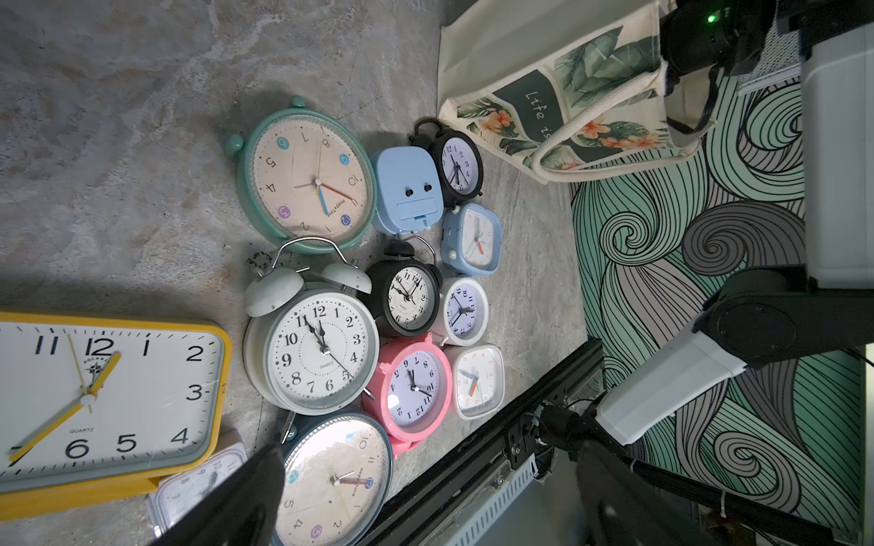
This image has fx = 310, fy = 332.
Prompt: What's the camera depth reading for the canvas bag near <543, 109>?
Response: approximately 15.0 in

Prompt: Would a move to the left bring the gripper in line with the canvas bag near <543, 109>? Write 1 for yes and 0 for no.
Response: 0

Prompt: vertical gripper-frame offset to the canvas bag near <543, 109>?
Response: 3.6 in up

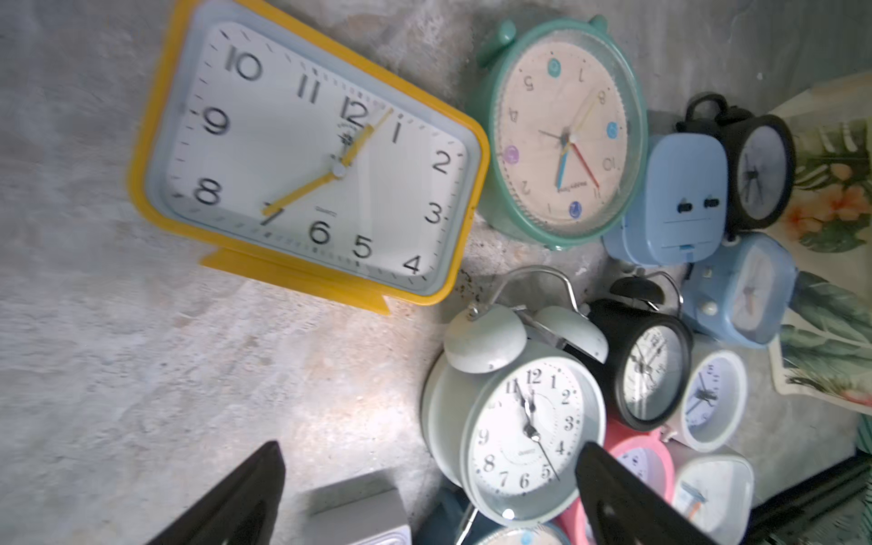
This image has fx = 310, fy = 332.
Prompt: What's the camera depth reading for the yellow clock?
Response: approximately 5.9 in

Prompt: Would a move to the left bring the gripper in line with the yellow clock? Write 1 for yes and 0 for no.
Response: 1

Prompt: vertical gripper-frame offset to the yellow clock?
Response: 2.7 in up

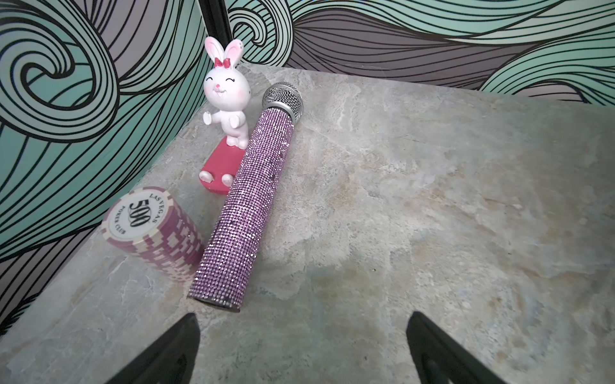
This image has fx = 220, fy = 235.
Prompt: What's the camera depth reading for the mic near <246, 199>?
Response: approximately 7.1 in

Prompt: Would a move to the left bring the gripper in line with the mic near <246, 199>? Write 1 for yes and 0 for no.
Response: 1

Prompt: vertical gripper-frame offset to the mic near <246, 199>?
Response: 0.2 in up

